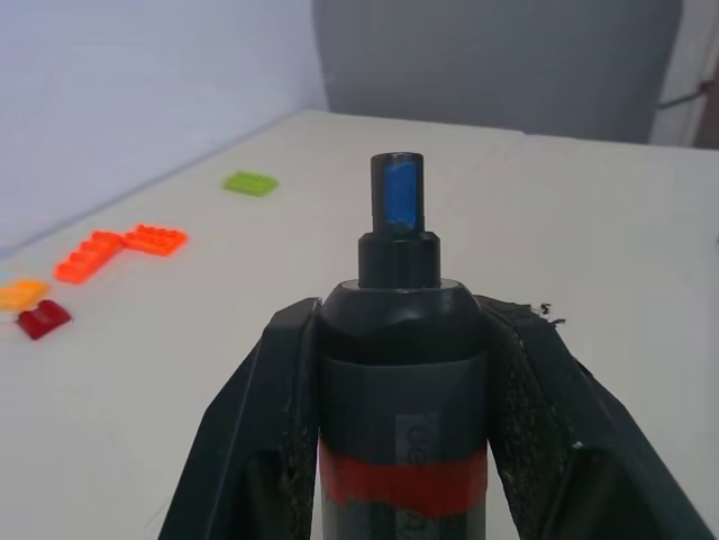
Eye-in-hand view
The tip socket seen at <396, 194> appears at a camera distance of 3.1 in.
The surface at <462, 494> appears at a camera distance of 3.2 in.
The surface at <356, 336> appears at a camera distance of 3.1 in.
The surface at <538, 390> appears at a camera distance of 2.5 in.
